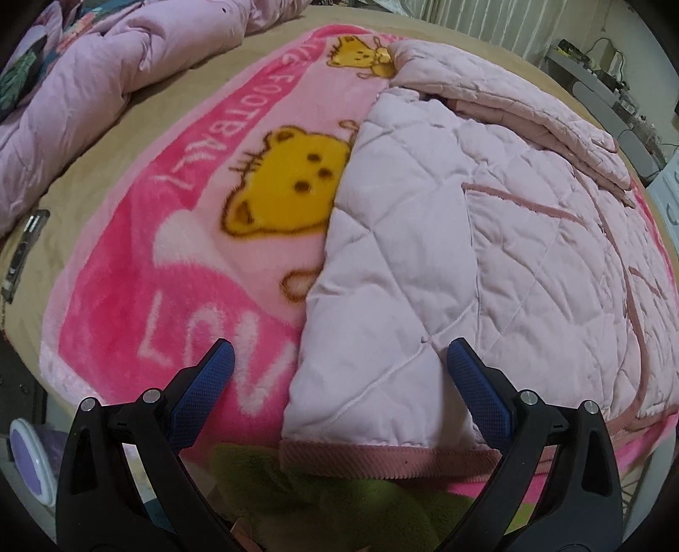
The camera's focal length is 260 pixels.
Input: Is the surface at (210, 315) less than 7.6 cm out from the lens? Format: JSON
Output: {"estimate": false}
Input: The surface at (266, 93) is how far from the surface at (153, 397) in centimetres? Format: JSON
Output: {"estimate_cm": 37.2}
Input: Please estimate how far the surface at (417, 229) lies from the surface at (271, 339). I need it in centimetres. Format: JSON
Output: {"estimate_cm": 9.5}
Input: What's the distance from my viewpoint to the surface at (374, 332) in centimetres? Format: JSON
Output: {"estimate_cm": 11.2}
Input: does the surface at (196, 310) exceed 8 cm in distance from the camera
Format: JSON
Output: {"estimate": true}
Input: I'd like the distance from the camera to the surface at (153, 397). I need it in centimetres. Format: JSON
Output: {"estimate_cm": 6.1}
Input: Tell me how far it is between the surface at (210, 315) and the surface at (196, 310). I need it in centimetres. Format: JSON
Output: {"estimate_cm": 0.9}
